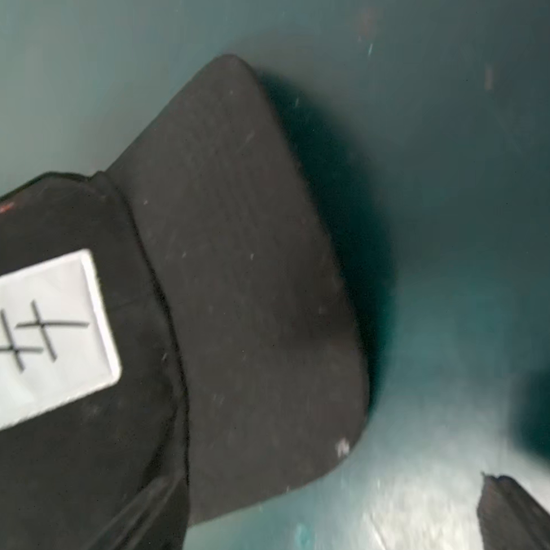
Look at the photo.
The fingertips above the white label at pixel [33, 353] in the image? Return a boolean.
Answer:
False
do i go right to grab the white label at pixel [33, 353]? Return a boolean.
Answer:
False
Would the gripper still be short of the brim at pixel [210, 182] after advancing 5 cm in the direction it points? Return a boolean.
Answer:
True
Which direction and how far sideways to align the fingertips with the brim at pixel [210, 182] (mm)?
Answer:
43 mm to the left
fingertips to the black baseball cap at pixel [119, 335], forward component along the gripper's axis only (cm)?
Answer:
6 cm
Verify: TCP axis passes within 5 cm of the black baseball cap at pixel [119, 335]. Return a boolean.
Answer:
False
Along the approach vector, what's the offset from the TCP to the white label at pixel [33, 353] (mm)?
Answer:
51 mm
